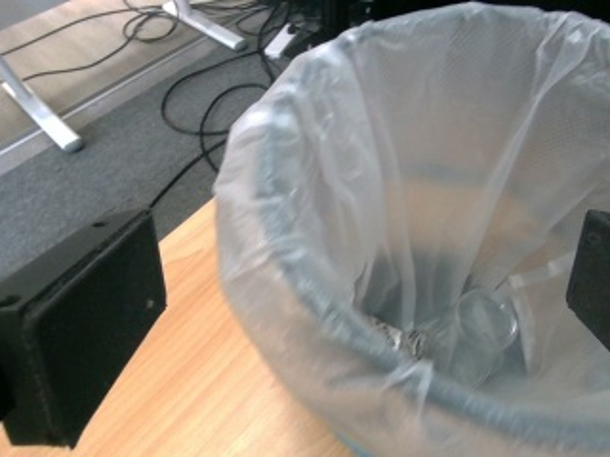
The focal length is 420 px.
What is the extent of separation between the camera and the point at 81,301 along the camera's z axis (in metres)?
0.07

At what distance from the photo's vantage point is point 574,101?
0.24 meters

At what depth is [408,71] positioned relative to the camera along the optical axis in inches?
9.88

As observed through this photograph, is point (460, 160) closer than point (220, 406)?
Yes

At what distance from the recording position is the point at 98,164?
145.3 cm

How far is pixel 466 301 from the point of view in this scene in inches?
15.56

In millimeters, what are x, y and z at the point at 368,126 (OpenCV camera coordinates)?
(39, -62, 248)

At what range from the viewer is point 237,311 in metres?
0.17

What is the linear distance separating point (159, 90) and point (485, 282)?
1.58m

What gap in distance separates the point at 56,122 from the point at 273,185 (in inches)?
64.75

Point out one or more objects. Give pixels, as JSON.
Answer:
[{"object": "clear plastic cup", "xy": [483, 334]}]

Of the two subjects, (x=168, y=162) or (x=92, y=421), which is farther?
(x=168, y=162)

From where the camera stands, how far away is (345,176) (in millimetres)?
238

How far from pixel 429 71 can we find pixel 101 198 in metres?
1.32

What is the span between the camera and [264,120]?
0.19m

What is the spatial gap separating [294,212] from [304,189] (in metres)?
0.02

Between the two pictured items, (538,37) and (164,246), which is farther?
(164,246)

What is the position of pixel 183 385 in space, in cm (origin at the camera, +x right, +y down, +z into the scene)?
(-11.3, 14.8, 39.9)
